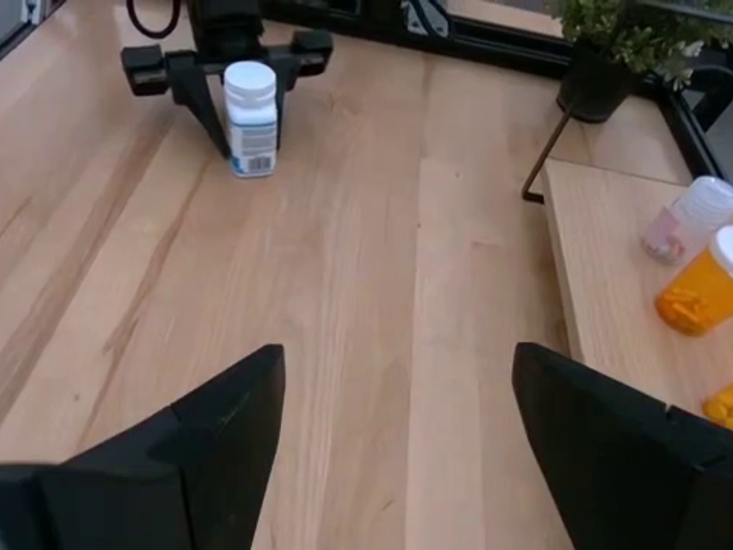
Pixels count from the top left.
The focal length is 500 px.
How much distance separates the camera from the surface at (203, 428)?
Approximately 6.6cm
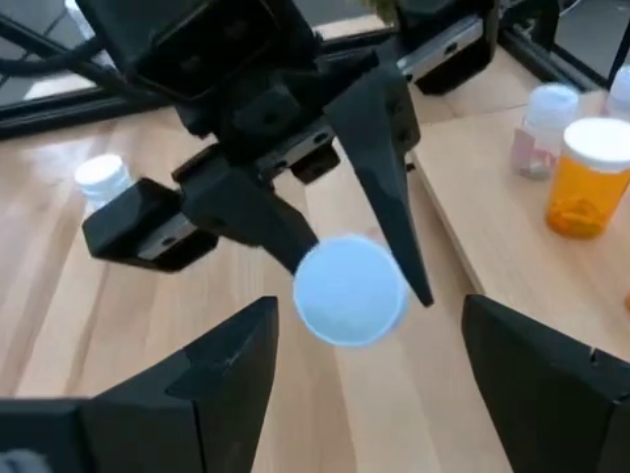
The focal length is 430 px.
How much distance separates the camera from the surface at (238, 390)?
Approximately 7.4cm
